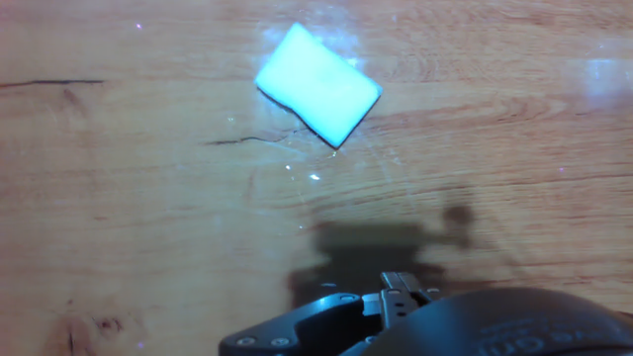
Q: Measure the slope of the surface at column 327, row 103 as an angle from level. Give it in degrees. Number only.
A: 2
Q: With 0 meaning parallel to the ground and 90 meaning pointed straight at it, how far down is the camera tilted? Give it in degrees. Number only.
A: 85
